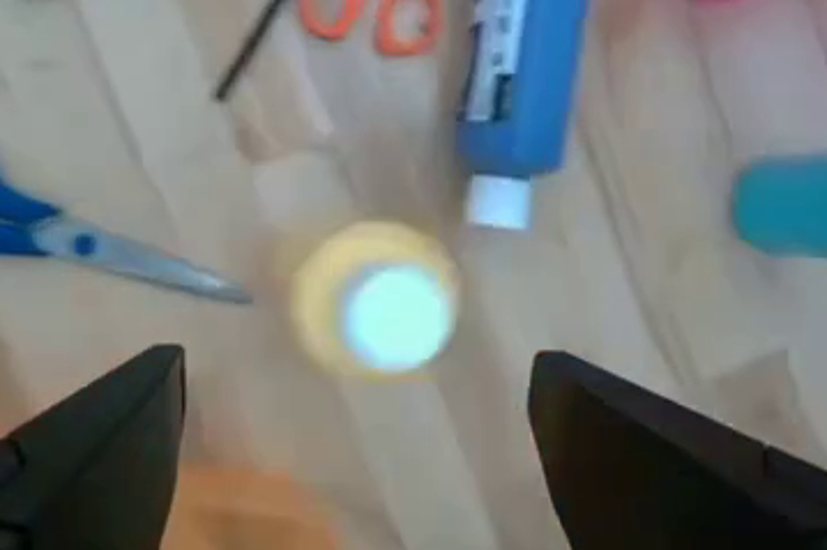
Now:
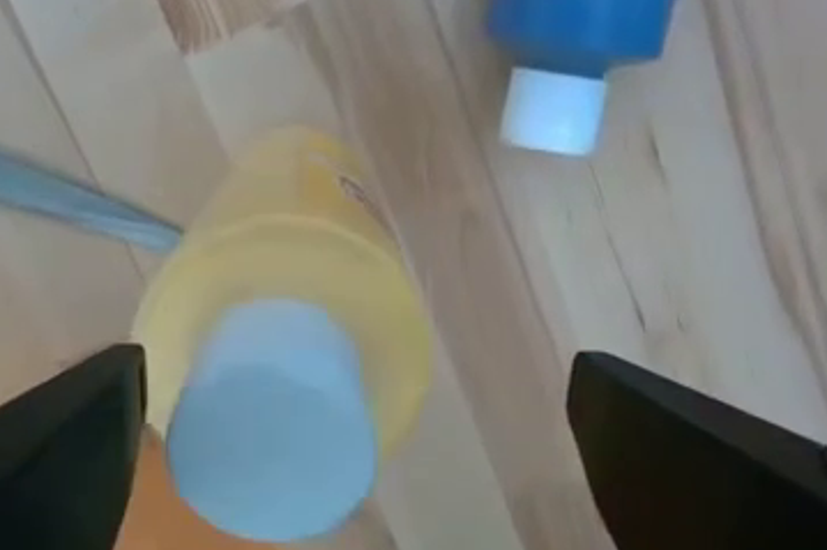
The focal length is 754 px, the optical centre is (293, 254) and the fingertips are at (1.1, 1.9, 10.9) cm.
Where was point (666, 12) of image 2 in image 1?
[563, 140]
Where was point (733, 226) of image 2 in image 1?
[616, 283]
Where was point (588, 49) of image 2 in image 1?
[518, 162]
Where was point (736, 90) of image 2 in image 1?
[608, 193]
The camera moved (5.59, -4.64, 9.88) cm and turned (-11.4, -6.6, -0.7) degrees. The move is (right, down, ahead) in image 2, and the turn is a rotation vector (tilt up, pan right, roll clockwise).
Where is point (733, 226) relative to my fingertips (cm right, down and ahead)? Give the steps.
In image 1: (616, 283)
Lens distortion: small
With the camera's turn undone = (616, 283) rotated by (11.4, 6.6, 0.7) degrees = (730, 134)
Parallax in y = 134 - 226 = -92 px
Pixels from centre = 134 - 254 = -120 px
Depth = (focal length * move down - pixels from centre * move ahead) / parallax = (754 * (-4.64) - (-120) * 9.88) / (-92) = (-3498.56 - (-1185.6)) / (-92) = -2312.96 / (-92) = 25.1 cm
Right of the camera: about 14.8 cm
Down from the camera: about -0.9 cm
Offset = (right, down, depth) - fingertips = (14.8, -0.9, 25.1) - (1.1, 1.9, 10.9) = (13.7, -2.8, 14.2) cm
Between the fingers? no
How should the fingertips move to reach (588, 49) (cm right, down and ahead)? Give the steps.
In image 1: (518, 162)
Lens distortion: small
With the camera's turn undone = (518, 162) rotated by (11.4, 6.6, 0.7) degrees = (632, 0)
Parallax in y = 0 - 49 = -49 px
Pixels from centre = 0 - 254 = -254 px
Depth = (focal length * move down - pixels from centre * move ahead) / parallax = (754 * (-4.64) - (-254) * 9.88) / (-49) = (-3498.56 - (-2509.52)) / (-49) = -989.04 / (-49) = 20.2 cm
Right of the camera = (x - centre x) * depth / focal length = (588 - 293) * 20.2 / 754 = 7.9 cm
Down from the camera = (y - centre y) * depth / focal length = (49 - 254) * 20.2 / 754 = -5.5 cm
Offset = (right, down, depth) - fingertips = (7.9, -5.5, 20.2) - (1.1, 1.9, 10.9) = (6.8, -7.4, 9.3) cm
Between the fingers? no
